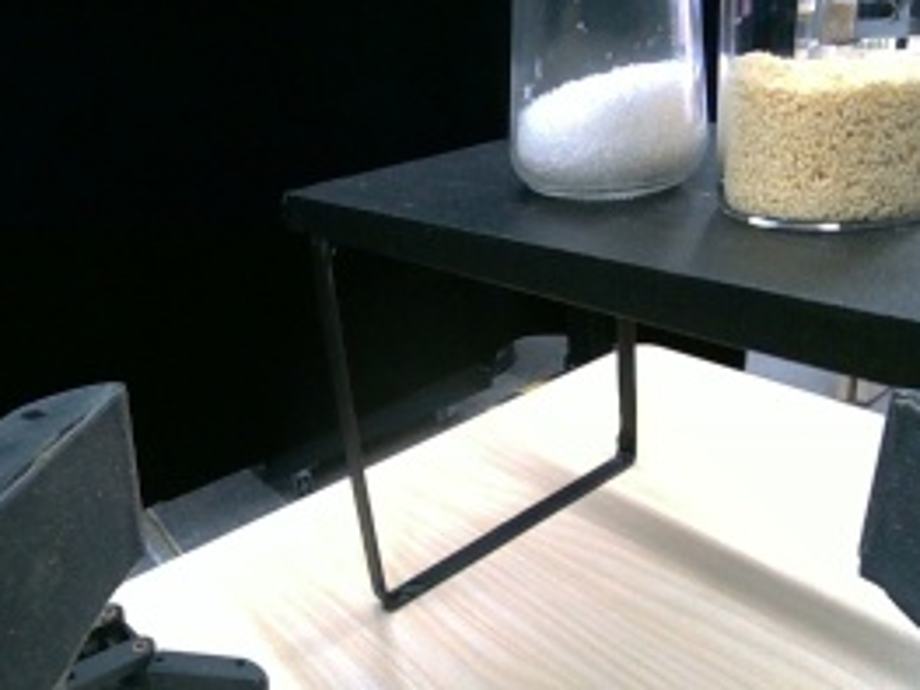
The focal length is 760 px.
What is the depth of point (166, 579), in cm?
44.2
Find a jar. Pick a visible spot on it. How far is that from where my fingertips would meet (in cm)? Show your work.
Where the fingertips would meet: pixel (485, 402), depth: about 11.2 cm
Jar: pixel (610, 127), depth: about 23.7 cm
Forward = object depth - fingertip depth = 23.7 - 11.2 = 12.5 cm
Right of the fingertips: about 4.9 cm
Down from the fingertips: about -7.8 cm
Total distance = sqrt(forward^2 + right^2 + down^2) = sqrt(12.5^2 + 4.9^2 + (-7.8)^2) = 15.5 cm
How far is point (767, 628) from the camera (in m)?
0.36
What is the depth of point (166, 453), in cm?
137.7
